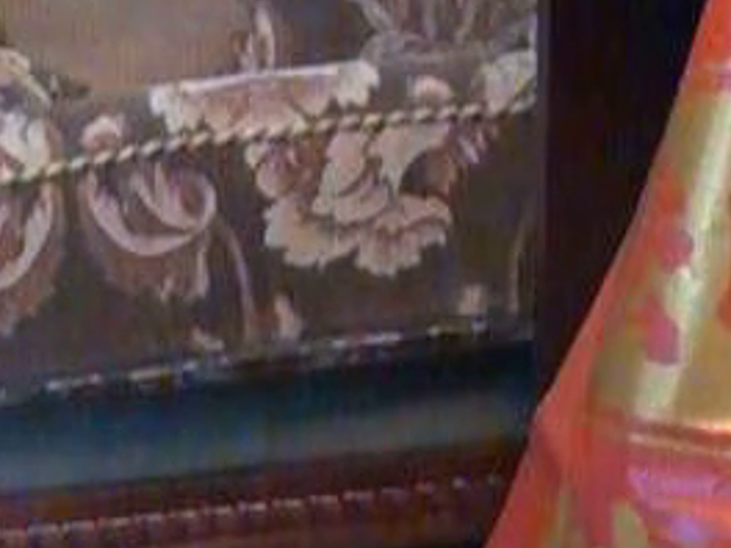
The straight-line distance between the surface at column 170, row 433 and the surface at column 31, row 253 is 9in.
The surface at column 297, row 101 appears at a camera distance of 36in.
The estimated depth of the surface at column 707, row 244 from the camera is 10in.
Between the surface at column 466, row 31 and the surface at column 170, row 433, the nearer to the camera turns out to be the surface at column 170, row 433.
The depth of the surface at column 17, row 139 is 35in.
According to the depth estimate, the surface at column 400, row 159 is 36in from the camera.
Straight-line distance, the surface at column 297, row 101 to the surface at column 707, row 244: 28in.
